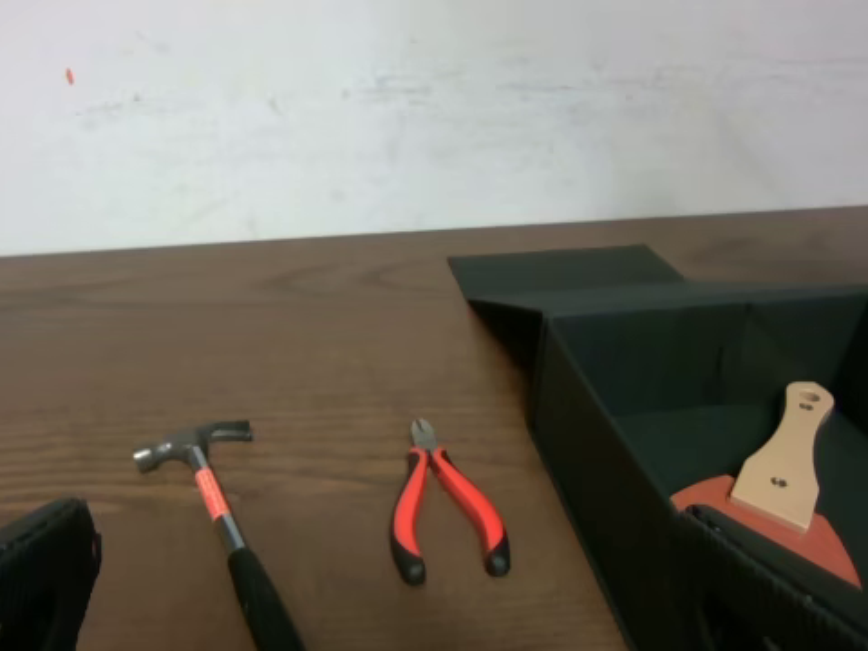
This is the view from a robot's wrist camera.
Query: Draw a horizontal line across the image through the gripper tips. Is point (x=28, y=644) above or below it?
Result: below
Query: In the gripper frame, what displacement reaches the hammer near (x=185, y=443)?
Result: left: 5 in / down: 6 in / forward: 8 in
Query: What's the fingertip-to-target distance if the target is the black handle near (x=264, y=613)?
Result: 7 in
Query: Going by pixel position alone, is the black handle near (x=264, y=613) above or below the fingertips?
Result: below
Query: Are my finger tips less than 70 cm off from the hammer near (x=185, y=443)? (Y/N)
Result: Y
